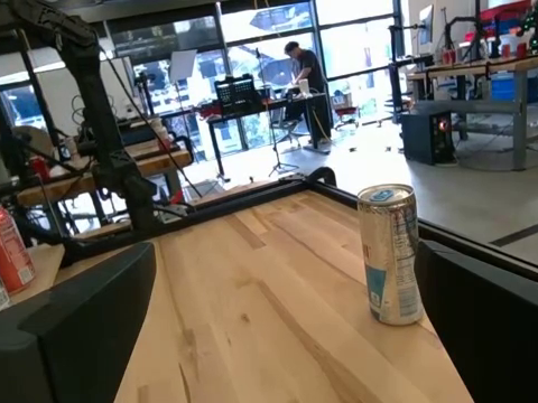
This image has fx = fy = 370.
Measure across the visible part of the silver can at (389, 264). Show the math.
Real size ≈ 13.8 cm
Edge pixels: (386, 185), (393, 324)
Size in the image = √((393 - 386)² + (324 - 185)²) = 139 px
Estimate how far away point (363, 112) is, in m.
4.61
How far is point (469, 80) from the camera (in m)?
3.45
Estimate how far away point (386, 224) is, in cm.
32.7
